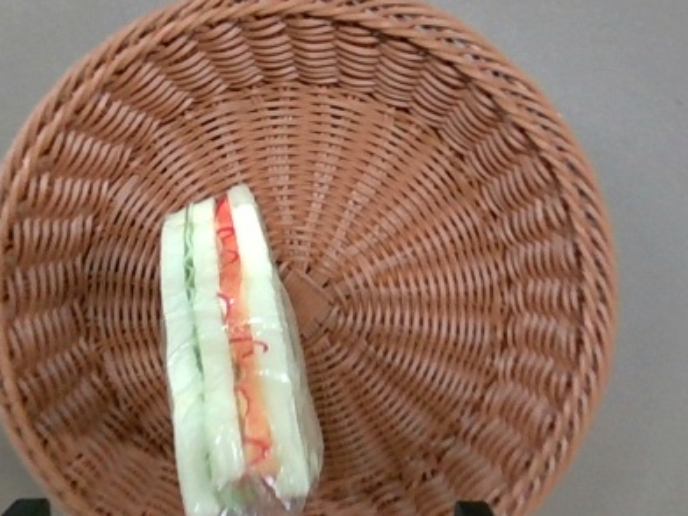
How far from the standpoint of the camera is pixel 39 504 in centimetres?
13.6

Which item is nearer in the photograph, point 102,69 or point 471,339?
point 102,69

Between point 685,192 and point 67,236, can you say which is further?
point 685,192

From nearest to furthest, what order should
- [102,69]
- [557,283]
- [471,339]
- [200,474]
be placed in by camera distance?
[200,474]
[102,69]
[557,283]
[471,339]

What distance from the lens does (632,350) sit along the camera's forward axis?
376 millimetres

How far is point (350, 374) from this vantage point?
35.4 centimetres

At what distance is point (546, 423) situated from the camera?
32.7 centimetres

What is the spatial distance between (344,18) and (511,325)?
0.562ft

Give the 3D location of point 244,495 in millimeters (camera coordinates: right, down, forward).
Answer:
(-36, 87, 244)

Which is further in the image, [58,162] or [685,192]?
[685,192]

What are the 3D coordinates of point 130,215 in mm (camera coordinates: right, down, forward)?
(-108, -22, 341)

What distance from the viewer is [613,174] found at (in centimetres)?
36.5

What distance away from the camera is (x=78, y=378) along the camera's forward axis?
0.342 m

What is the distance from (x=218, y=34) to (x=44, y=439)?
20.8cm

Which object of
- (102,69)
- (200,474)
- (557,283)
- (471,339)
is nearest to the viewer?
(200,474)

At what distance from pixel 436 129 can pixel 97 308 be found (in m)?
0.195

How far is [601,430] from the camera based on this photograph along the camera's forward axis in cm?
38.1

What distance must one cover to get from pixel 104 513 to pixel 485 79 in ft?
0.885

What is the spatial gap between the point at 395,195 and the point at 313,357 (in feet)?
0.304

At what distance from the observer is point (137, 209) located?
34.1 cm

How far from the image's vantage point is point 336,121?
1.118 feet

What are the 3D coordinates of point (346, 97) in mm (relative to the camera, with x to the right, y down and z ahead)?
(1, -79, 342)

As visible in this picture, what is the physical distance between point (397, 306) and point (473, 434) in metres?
0.078
